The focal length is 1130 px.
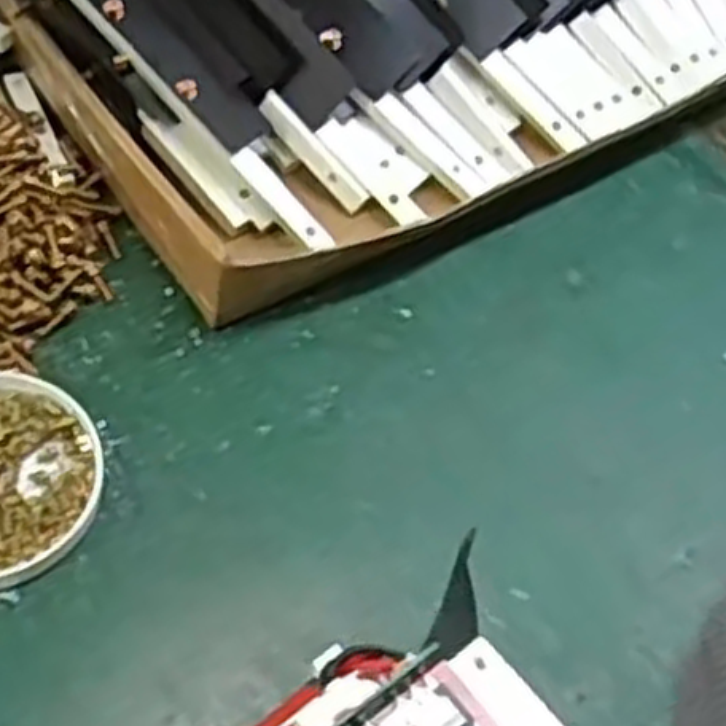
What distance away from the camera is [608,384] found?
1.813 ft

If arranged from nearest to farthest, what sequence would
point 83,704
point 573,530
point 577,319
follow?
1. point 83,704
2. point 573,530
3. point 577,319

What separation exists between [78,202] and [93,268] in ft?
0.122

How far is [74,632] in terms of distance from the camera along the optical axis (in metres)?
0.448

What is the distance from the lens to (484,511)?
1.666 feet

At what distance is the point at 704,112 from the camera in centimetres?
66.7

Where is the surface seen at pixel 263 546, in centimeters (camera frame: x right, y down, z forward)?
(-4.3, 7.8, 48.2)

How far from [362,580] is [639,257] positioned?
0.777 ft

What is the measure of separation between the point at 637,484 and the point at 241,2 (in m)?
0.307

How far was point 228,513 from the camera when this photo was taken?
1.597 ft

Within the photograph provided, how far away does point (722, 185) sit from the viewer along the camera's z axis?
2.086 feet

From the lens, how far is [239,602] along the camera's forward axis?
46.7 centimetres

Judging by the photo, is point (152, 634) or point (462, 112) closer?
point (152, 634)

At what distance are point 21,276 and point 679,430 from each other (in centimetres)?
31.8

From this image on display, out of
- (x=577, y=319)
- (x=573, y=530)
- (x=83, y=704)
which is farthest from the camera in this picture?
(x=577, y=319)

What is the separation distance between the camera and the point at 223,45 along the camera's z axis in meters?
0.578

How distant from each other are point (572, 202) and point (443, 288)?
9.8 centimetres

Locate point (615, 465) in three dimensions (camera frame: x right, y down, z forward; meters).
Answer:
(0.115, 0.047, 0.532)

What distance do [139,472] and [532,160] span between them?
0.273 metres

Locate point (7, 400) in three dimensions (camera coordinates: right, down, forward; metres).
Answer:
(-0.158, 0.017, 0.494)

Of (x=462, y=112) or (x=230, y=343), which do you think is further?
(x=462, y=112)

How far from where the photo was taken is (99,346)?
20.74 inches

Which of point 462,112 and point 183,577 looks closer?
point 183,577
